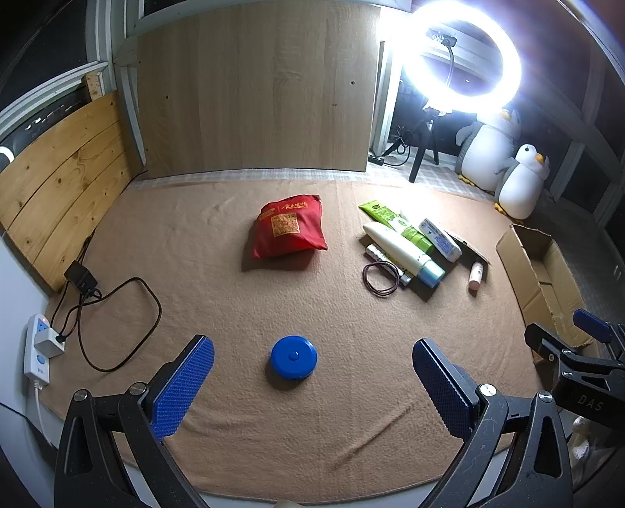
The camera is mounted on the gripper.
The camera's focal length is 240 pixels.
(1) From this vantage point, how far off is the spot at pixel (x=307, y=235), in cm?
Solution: about 32.3 centimetres
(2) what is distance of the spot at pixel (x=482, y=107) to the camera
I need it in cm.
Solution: about 33.7 centimetres
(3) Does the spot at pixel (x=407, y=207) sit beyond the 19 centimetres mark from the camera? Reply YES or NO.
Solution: YES
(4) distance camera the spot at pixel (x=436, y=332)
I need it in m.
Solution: about 0.275 metres
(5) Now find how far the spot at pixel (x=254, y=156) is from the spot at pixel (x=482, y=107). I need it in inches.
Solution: about 21.0 inches
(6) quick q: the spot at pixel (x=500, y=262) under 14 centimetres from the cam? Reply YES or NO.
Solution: NO
